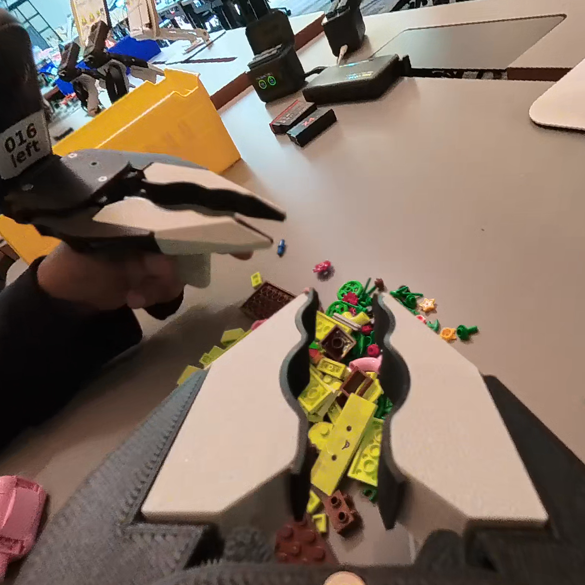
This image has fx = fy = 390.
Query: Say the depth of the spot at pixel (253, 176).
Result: 49.3 cm
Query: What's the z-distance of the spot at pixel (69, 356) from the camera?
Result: 33.6 cm
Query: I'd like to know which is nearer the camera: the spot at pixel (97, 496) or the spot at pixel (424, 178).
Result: the spot at pixel (97, 496)
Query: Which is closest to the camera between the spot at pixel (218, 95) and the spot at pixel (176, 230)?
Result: the spot at pixel (176, 230)
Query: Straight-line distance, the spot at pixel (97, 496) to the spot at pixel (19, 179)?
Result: 26.7 cm
